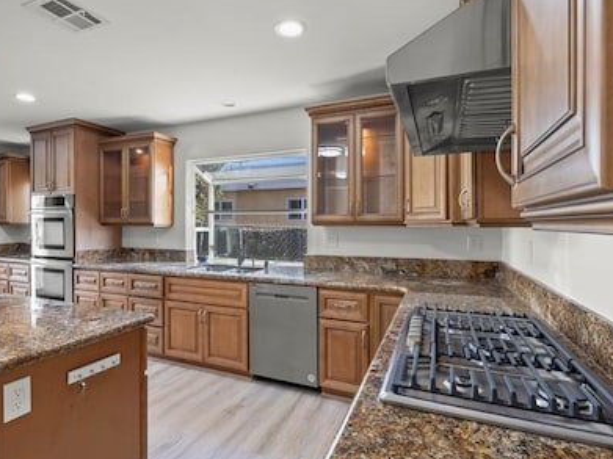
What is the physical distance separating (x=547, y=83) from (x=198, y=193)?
394 cm

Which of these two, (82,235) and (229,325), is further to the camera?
(82,235)

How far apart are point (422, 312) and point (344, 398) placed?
1354 millimetres

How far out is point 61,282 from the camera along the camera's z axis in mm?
3844

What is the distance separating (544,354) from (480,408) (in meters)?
0.46

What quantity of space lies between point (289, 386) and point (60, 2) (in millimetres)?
2838

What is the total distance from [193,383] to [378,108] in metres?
2.58

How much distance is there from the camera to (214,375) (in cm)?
318

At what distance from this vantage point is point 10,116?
3731mm

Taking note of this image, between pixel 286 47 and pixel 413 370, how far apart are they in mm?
2075

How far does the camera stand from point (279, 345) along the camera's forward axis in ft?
9.69

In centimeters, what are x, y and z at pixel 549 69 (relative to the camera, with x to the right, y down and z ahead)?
(33, -22, 54)

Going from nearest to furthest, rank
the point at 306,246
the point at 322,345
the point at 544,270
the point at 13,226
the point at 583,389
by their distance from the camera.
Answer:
the point at 583,389 → the point at 544,270 → the point at 322,345 → the point at 306,246 → the point at 13,226

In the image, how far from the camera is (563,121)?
487 millimetres

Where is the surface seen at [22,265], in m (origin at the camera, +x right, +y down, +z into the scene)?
(-3.25, 0.41, 4.20)

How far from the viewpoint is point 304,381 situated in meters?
2.90

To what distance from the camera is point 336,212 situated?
10.6 ft

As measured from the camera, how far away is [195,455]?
6.83ft

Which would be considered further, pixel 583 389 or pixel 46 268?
pixel 46 268

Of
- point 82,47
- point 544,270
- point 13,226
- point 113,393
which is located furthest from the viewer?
point 13,226

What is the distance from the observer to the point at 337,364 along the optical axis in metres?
2.79

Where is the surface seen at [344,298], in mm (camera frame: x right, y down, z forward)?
(254, 492, 2788)
